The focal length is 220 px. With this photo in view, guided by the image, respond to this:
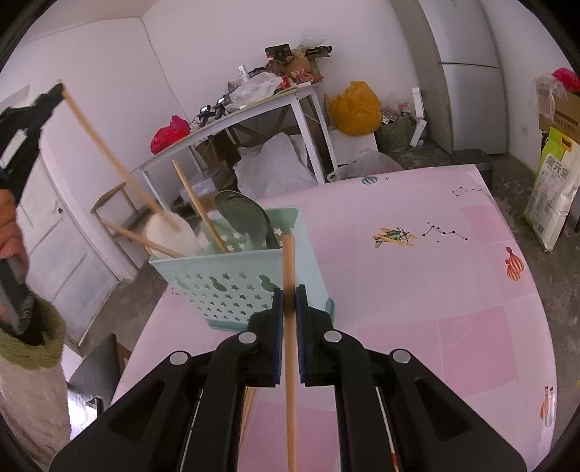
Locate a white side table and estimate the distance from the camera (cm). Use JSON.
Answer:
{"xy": [253, 108], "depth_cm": 82.4}

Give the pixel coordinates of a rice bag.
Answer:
[550, 196]

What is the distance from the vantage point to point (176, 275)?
0.23 m

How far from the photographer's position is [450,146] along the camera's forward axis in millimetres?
1261

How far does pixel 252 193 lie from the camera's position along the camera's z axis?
1530mm

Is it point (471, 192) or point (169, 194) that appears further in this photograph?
point (169, 194)

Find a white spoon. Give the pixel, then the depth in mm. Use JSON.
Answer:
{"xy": [178, 239], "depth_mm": 260}

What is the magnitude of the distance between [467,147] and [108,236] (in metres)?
2.86

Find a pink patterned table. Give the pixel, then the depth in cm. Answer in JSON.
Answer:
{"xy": [434, 289], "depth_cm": 22.7}

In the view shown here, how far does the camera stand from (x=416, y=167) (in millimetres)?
1362

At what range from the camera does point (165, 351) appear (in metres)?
0.29

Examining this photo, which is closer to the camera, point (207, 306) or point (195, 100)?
point (207, 306)

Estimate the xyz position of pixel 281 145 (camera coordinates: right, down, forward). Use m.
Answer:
(-0.039, -0.658, 1.457)

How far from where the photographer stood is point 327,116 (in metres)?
1.58

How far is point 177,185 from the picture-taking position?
2.08 m

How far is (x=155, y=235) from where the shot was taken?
240 millimetres

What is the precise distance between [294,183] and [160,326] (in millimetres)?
1367

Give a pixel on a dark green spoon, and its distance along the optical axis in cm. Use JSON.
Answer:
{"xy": [246, 218], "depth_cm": 20.3}

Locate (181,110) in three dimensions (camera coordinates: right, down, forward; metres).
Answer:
(-1.252, -1.515, 2.094)

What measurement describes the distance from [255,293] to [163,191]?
6.969ft

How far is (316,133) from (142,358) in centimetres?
169.4

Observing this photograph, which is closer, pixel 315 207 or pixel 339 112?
pixel 315 207

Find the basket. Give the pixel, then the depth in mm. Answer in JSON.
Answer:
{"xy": [218, 283], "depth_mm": 213}
